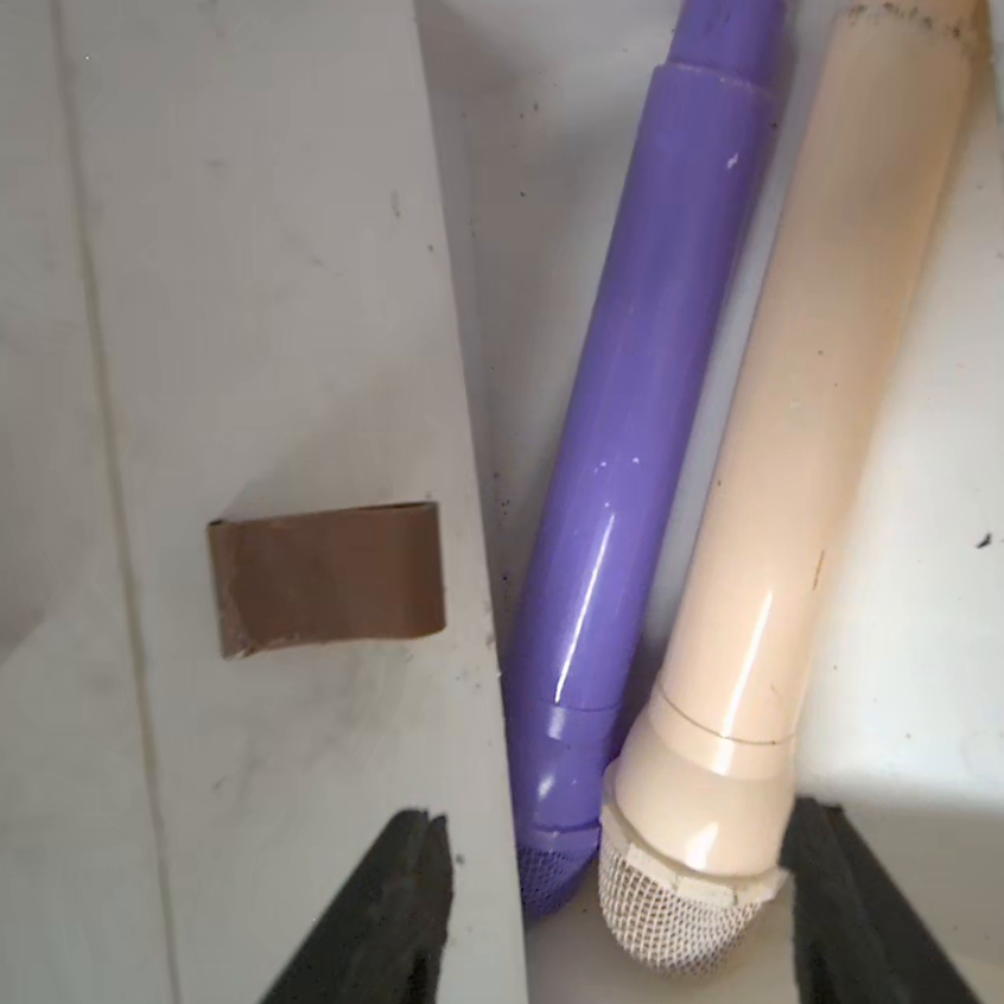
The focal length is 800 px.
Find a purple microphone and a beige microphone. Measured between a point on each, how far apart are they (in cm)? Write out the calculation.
Purple microphone: at (711, 109), depth ≈ 18.9 cm
Beige microphone: at (704, 773), depth ≈ 18.2 cm
Gap in the image plane ≈ 14.4 cm
Depth gap = 18.9 − 18.2 = 0.7 cm
Total distance = √(gap in the image plane² + depth gap²) = √(14.4² + 0.7²) = 14.4 cm
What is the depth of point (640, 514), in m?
0.203
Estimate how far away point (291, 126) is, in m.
0.151
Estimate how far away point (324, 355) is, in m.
0.152
